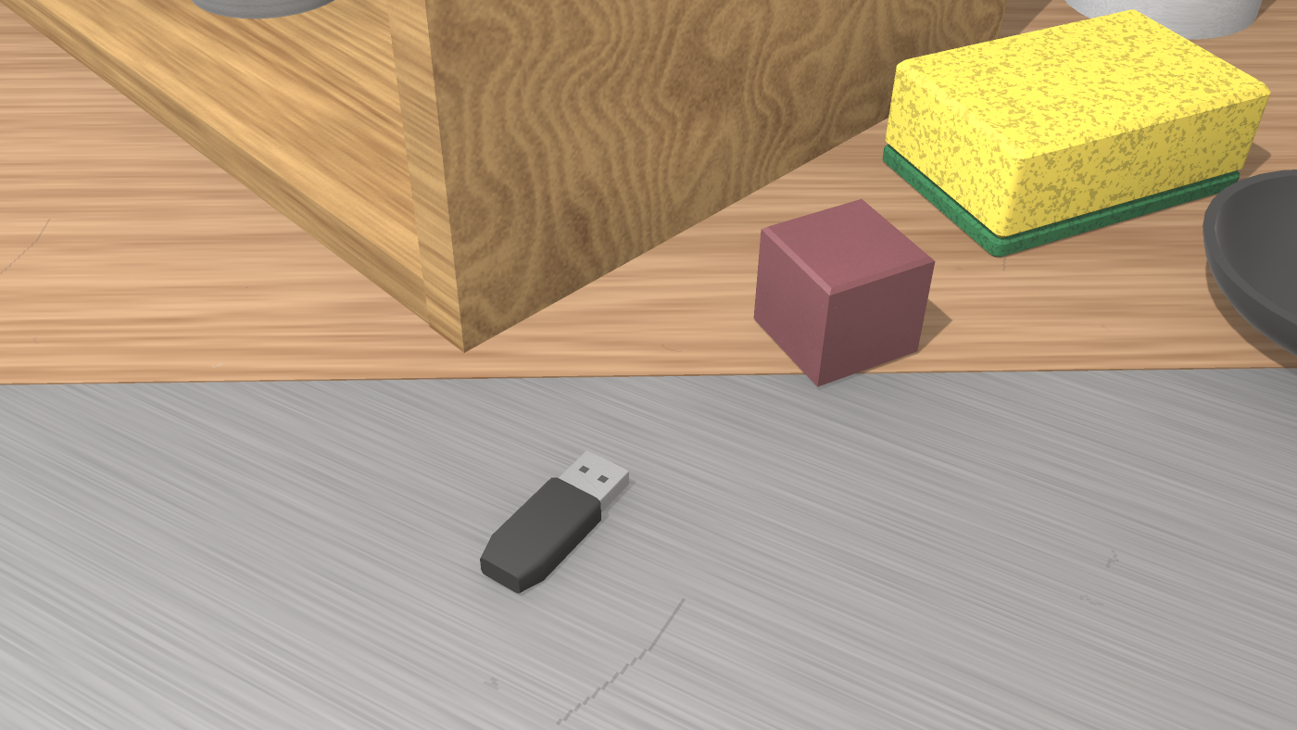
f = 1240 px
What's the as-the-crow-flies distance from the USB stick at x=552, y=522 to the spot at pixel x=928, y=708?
Around 8.6 centimeters

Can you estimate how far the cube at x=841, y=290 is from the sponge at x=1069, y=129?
Around 9.8 centimeters

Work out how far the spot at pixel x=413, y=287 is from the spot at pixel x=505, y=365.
Around 3.4 centimeters

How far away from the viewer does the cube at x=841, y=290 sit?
Around 29.2 centimeters

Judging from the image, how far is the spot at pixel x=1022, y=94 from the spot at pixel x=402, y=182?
Around 17.9 centimeters

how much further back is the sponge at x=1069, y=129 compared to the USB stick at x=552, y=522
Around 7.4 centimeters

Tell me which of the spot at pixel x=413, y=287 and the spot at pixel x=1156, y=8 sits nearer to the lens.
The spot at pixel x=413, y=287

